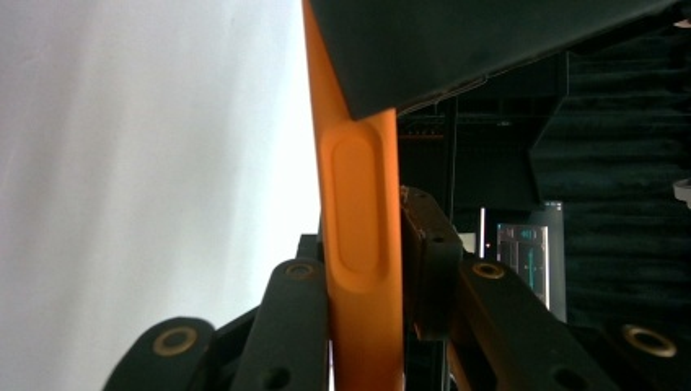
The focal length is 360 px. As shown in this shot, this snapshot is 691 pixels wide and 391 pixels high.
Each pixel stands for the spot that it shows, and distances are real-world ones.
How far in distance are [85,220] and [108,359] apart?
52 mm

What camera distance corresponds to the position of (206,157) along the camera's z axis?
0.572 feet

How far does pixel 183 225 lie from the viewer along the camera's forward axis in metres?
0.161

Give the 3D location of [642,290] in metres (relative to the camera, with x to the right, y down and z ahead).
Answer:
(1.491, 0.480, 1.757)

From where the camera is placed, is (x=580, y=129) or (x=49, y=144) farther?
(x=580, y=129)

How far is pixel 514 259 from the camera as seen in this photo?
1.549 meters

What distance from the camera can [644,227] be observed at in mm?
1802

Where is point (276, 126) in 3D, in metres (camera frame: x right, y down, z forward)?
(-0.046, -0.046, 0.239)

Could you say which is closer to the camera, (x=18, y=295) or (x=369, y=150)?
(x=369, y=150)

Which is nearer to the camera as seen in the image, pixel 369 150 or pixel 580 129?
pixel 369 150

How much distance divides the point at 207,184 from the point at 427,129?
200.6 cm

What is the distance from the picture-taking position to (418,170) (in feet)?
6.117

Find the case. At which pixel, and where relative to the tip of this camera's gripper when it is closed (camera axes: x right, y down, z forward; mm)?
(359, 202), offset (-6, -5, -55)

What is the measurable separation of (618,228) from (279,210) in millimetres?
2163

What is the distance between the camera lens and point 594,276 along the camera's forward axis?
5.956 feet

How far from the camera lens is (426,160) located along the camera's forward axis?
1.906m

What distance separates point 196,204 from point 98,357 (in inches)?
2.80

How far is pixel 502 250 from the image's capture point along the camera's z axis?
61.78 inches
